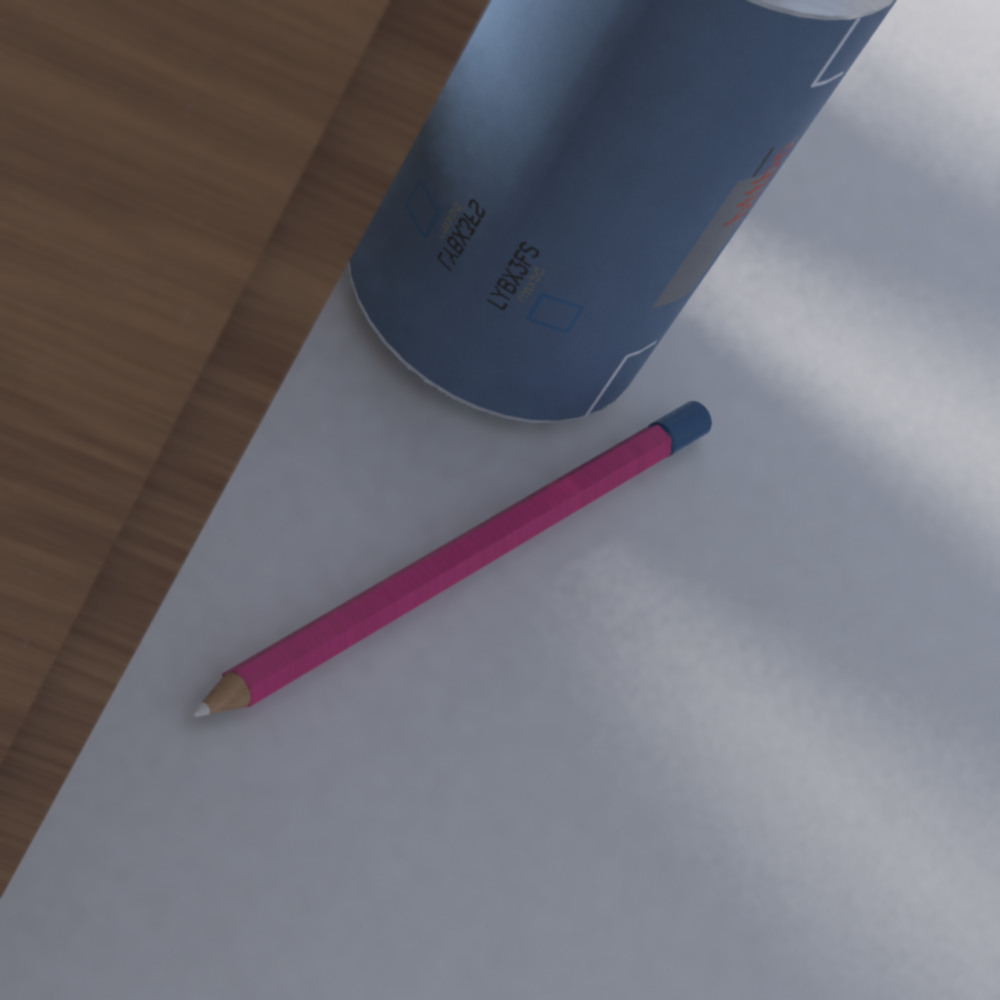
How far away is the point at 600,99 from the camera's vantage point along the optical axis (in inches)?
18.30

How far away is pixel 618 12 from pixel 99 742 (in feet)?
0.503

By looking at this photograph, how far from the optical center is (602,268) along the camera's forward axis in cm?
49.2

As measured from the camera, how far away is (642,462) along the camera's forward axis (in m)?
0.530

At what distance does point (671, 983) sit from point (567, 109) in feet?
0.512

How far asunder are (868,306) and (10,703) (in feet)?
1.072

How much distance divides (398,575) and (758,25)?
4.70 inches

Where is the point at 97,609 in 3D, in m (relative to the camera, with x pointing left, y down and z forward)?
(0.047, 0.013, 0.306)

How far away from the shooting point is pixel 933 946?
0.491 metres

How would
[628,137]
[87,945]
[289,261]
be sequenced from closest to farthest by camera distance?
1. [289,261]
2. [87,945]
3. [628,137]

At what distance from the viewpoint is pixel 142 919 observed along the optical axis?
0.425 metres

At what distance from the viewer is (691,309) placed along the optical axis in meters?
0.575

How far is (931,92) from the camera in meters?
0.665

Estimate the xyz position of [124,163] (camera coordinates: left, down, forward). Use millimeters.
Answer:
(36, -32, 252)

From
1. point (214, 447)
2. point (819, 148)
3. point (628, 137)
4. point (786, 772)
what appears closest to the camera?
point (214, 447)

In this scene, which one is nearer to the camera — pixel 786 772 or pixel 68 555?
pixel 68 555

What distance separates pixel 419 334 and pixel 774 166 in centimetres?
7.8

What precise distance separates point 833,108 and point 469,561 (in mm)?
204

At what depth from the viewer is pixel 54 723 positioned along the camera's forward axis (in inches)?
12.73

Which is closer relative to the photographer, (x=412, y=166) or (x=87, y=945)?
(x=87, y=945)

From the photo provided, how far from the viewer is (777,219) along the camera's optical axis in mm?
607

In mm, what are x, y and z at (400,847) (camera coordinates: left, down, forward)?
(17, 60, 455)
